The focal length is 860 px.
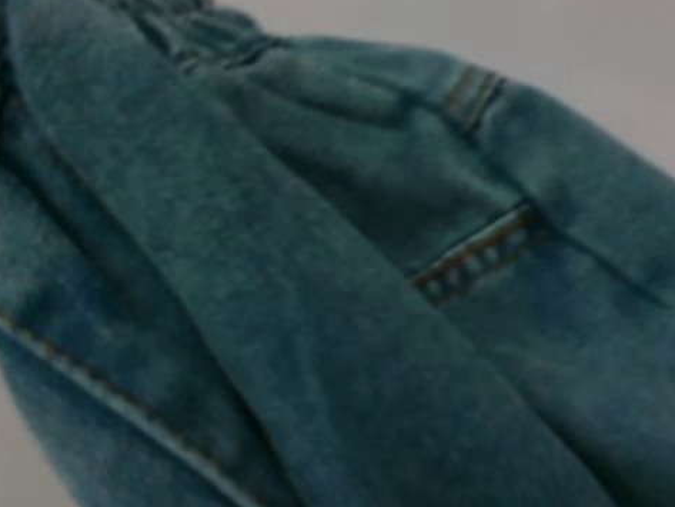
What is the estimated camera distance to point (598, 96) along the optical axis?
440 mm

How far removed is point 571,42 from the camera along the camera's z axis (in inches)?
16.59

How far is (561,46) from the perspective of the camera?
427 millimetres

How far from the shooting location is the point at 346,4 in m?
0.486

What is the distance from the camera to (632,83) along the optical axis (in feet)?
1.381
